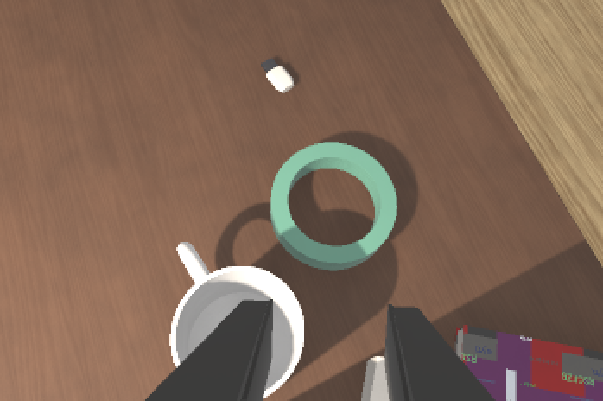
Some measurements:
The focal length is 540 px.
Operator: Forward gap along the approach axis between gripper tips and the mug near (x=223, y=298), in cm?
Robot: Still 26.6 centimetres.
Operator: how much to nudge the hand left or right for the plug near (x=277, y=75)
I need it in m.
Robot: Looks like 0.056 metres left.
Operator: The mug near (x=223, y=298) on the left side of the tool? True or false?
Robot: true
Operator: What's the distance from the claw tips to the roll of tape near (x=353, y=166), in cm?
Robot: That's about 33.7 centimetres.
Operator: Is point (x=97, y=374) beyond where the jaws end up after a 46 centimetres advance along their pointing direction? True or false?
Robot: false
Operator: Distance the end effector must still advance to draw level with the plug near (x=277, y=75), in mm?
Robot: It's 384 millimetres.
